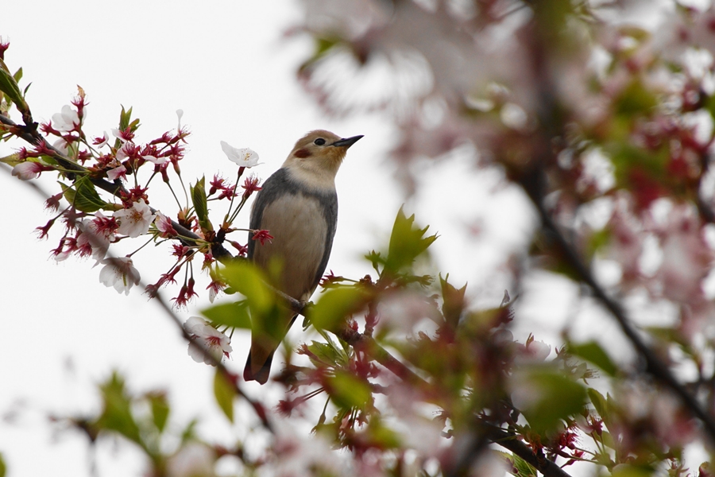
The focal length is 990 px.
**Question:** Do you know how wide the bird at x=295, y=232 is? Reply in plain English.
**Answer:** Around 1.8 in across.

